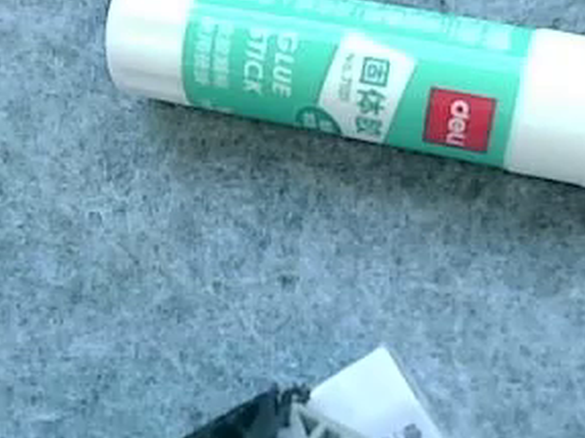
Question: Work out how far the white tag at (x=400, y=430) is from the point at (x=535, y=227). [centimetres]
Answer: 3.6

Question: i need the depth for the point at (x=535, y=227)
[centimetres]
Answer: 13.7

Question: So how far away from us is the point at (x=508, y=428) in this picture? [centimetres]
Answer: 13.3

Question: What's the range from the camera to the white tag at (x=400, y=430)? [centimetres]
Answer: 13.6

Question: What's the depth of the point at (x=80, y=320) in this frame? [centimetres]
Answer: 14.7

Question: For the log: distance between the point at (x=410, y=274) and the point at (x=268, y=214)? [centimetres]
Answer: 2.4

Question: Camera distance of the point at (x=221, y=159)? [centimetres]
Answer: 14.7

